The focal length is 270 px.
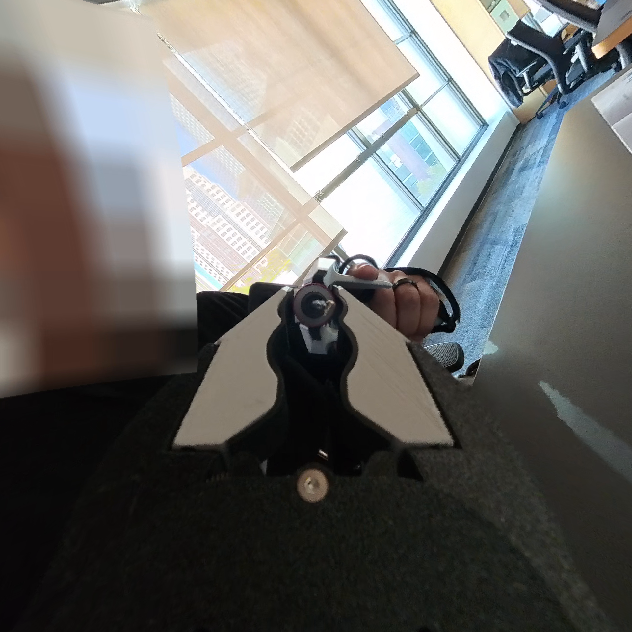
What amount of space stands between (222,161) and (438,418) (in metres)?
2.10

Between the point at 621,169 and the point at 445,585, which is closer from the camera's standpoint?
the point at 445,585

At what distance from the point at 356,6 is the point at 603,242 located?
3.92 meters

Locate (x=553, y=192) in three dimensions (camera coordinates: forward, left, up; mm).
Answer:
(335, -300, 156)

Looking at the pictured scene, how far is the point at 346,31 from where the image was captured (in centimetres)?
250.5

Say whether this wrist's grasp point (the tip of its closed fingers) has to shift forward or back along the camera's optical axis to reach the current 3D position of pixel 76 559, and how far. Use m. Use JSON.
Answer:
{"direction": "back", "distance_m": 0.107}

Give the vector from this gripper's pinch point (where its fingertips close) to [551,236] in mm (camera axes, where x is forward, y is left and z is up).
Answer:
(125, -247, 68)

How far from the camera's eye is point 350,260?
0.23 m

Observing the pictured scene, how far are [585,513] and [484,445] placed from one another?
0.379 ft

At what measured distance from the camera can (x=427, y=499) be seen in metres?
0.05

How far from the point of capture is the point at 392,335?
0.10m

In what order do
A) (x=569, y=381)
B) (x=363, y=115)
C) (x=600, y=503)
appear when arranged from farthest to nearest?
(x=363, y=115) > (x=569, y=381) > (x=600, y=503)

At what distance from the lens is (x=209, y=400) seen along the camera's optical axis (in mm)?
73

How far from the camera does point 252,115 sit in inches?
72.78

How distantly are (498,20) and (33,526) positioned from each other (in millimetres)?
5568

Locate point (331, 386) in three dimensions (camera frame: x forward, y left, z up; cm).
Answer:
(38.0, -2.2, -10.1)

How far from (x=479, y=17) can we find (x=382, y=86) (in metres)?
1.99

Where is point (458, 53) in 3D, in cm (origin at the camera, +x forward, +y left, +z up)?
(346.7, -186.2, 343.7)

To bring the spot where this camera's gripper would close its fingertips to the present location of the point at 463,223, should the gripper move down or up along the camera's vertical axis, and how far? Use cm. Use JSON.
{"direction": "up", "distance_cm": 88.5}

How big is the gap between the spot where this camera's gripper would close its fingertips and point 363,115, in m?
2.84

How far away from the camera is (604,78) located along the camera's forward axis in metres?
2.55

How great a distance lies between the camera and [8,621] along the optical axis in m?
0.17

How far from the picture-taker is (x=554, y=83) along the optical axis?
10.938 ft

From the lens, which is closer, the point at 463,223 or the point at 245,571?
the point at 245,571

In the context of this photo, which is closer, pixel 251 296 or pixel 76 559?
pixel 76 559

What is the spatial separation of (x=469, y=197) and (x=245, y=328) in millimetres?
3296

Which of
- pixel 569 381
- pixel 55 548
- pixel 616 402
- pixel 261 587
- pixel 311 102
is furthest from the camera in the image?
pixel 311 102
